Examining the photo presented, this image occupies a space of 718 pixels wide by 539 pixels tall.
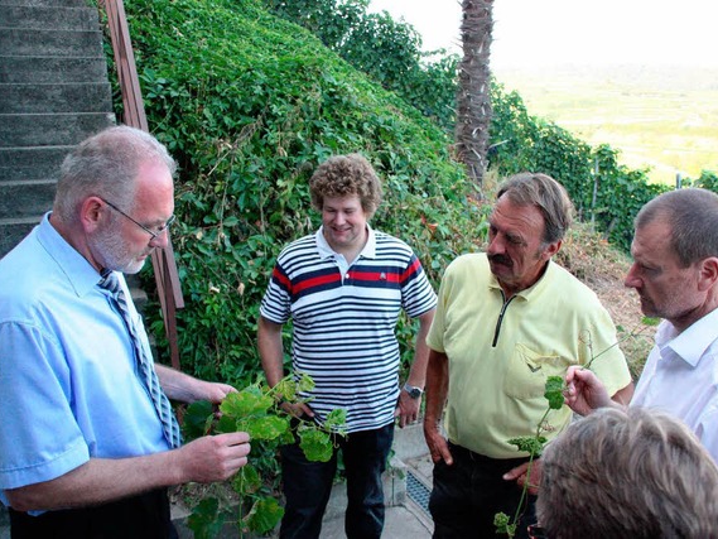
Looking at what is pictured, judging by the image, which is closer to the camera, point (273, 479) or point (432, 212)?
point (273, 479)

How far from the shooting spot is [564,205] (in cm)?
247

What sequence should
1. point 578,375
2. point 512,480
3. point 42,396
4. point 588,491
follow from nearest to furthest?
1. point 588,491
2. point 42,396
3. point 578,375
4. point 512,480

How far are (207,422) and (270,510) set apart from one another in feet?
1.35

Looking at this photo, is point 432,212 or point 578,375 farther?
point 432,212

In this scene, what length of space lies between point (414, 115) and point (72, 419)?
8.66 meters

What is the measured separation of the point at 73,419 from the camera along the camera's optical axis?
166cm

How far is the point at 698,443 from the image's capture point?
1151mm

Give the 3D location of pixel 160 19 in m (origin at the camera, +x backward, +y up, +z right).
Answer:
(-7.25, 3.03, -2.40)

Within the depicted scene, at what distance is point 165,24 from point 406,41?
636 centimetres

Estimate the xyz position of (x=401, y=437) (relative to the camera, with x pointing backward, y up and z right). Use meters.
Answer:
(-4.48, -1.26, 0.32)

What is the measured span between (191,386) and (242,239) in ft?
7.86

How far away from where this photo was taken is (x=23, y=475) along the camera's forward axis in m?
1.61

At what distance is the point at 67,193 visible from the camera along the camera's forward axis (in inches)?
73.2

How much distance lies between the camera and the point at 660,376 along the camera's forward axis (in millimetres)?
1898

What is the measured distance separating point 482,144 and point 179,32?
435 centimetres

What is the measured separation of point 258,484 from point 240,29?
24.0ft

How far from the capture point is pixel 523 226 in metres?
2.40

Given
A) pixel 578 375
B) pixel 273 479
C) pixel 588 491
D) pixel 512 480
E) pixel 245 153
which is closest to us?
pixel 588 491

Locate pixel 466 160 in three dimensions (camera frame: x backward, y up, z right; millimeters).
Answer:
(-8680, 1573, 1554)

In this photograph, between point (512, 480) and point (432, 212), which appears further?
point (432, 212)

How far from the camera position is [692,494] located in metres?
1.07

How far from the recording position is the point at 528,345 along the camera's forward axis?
95.2 inches
